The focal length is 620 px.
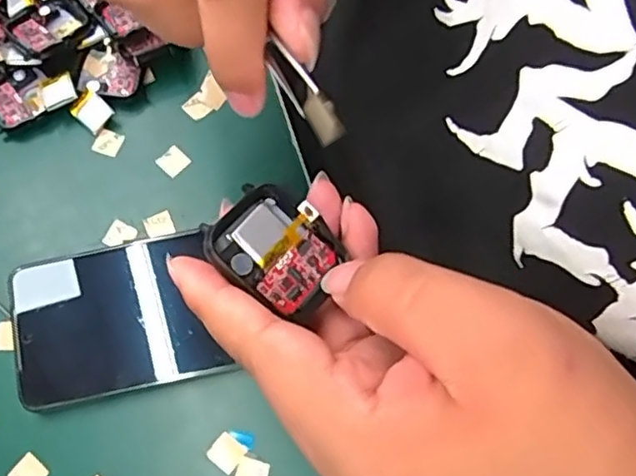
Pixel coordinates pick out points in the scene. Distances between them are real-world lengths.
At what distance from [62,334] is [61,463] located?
0.065 meters

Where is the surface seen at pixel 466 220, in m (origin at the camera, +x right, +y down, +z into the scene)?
(0.064, -0.008, 0.275)

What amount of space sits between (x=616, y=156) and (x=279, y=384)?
12.8 centimetres

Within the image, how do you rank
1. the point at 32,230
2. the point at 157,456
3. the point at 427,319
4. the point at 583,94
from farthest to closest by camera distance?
1. the point at 32,230
2. the point at 157,456
3. the point at 583,94
4. the point at 427,319

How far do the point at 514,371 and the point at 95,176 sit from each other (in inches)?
10.93

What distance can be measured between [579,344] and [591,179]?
0.237ft

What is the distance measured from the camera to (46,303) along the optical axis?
320mm

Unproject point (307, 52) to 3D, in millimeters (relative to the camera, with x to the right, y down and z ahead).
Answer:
(-3, -58, 195)

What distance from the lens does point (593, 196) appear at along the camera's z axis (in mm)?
215

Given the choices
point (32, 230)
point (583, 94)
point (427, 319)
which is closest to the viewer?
point (427, 319)

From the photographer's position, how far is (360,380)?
17.2 cm

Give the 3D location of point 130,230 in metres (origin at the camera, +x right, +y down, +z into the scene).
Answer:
(-0.106, -0.004, 0.347)

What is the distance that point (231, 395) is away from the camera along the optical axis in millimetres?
319

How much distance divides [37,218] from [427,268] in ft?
0.852

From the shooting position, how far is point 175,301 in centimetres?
32.0

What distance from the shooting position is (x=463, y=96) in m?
0.265

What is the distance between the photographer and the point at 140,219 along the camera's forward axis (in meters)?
0.350

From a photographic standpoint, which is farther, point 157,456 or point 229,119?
point 229,119

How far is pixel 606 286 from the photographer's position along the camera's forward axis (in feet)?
0.726

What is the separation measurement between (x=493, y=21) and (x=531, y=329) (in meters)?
0.136

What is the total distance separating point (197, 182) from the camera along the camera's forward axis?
35.9cm

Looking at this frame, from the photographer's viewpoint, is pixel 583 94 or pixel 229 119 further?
pixel 229 119

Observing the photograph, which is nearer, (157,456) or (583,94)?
(583,94)
